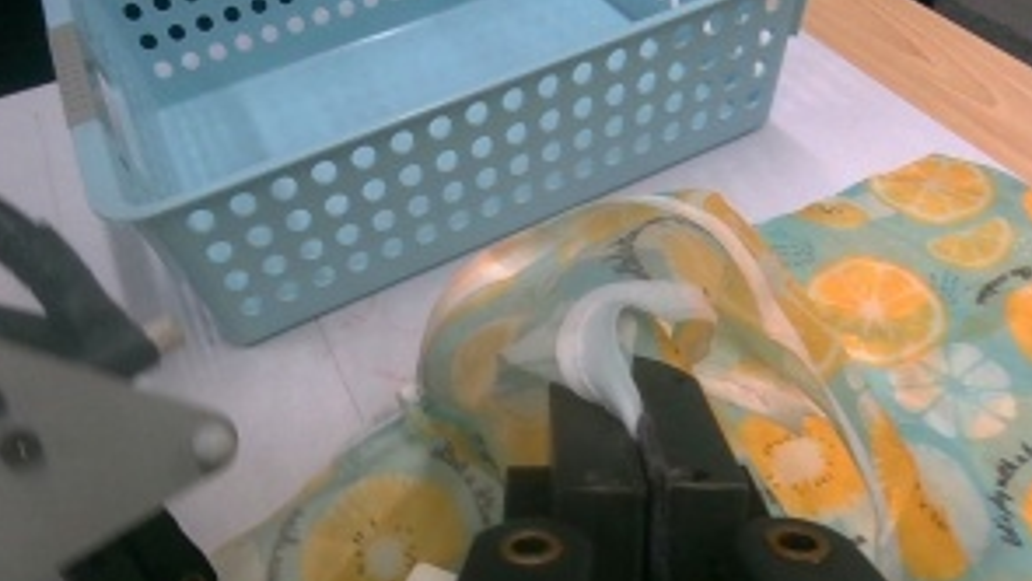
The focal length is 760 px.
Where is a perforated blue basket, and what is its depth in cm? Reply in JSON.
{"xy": [519, 110], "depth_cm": 28.8}
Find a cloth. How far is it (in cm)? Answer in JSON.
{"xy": [984, 404], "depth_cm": 26.9}
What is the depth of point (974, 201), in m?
0.320
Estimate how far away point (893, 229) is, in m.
0.317
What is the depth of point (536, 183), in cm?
32.2
